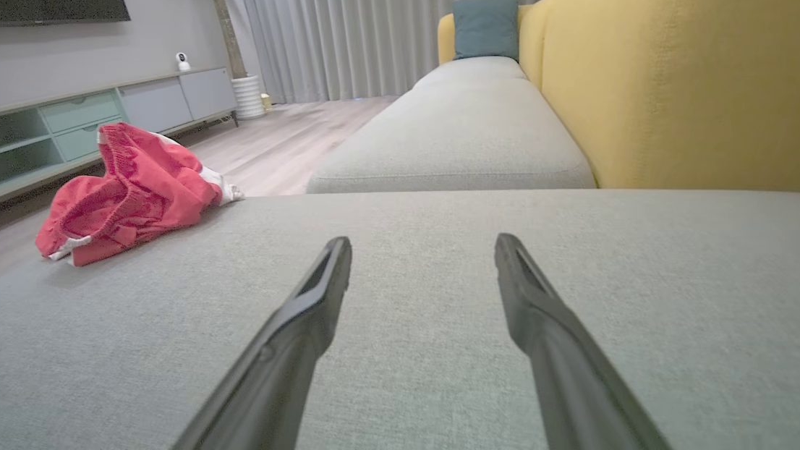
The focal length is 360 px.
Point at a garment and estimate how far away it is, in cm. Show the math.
Position in the image: (124, 192)
Opposite edges: (103, 126), (148, 242)
Span in the image = √((148 - 103)² + (242 - 126)²) = 124 px
Real span ≈ 15.3 cm
Distance = focal length × real span / span in the image = 360 × 15.3 / 124 = 44.4 cm
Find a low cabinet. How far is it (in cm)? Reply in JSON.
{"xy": [84, 124], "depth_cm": 187.9}
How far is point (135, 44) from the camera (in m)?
2.48
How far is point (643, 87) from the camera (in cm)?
49.8
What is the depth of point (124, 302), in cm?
31.1
